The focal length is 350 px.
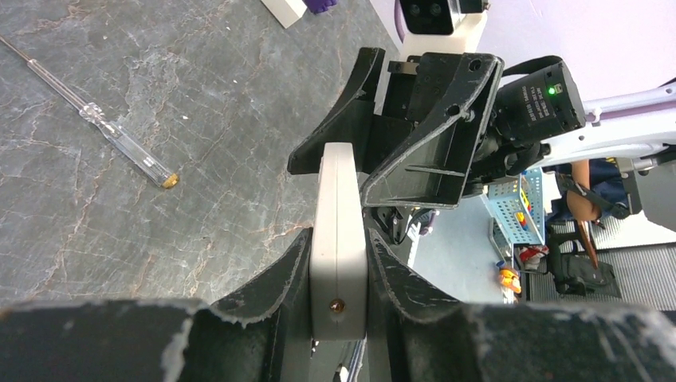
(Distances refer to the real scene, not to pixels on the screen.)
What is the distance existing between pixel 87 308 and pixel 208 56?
331 millimetres

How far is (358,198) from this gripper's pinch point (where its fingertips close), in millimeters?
18

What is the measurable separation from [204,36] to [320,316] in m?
0.304

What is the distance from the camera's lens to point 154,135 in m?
0.261

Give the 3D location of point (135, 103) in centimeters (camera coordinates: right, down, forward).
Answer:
(-15.6, -6.7, 25.6)

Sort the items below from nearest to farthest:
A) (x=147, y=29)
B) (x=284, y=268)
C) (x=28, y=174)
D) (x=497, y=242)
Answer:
(x=284, y=268) → (x=28, y=174) → (x=147, y=29) → (x=497, y=242)

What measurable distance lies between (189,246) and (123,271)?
4.8cm

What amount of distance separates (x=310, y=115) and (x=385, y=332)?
0.364 metres

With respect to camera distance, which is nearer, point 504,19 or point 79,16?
point 79,16

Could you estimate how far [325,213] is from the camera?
14.0 centimetres

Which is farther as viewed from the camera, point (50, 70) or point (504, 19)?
point (504, 19)

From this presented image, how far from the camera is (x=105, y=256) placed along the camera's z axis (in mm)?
220

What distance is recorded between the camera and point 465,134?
225 millimetres

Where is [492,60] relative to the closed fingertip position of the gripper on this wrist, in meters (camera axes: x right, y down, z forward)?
(0.092, -0.099, 0.058)

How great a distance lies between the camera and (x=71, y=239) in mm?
208

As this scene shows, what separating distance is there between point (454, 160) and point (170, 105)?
8.85 inches

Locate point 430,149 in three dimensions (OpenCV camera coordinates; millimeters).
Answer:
(54, -27, 217)

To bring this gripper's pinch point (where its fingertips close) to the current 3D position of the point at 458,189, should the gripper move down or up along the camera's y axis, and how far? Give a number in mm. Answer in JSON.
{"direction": "up", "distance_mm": 20}

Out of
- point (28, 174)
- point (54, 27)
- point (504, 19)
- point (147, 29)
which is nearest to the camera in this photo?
point (28, 174)

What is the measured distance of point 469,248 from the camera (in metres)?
0.713

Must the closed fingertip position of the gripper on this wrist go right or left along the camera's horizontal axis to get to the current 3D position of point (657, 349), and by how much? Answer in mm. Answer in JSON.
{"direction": "right", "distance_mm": 30}

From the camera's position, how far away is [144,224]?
243 millimetres

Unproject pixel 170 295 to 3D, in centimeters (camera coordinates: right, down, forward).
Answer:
(-12.4, 7.4, 24.6)

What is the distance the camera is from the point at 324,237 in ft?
0.404

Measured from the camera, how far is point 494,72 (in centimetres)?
21.4

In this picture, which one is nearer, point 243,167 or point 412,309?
point 412,309

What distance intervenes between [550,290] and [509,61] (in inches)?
147.14
